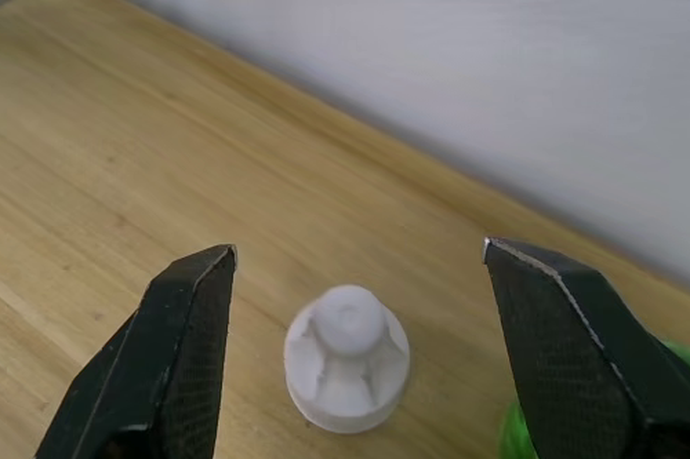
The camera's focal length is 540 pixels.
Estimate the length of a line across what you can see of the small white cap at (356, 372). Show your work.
Real size ≈ 3.8 cm
Edge pixels: (298, 314), (393, 409)
Apparent size = √((393 − 298)² + (409 − 314)²) = 134 px
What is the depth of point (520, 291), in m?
0.090
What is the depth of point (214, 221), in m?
0.193
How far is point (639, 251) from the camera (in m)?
0.215
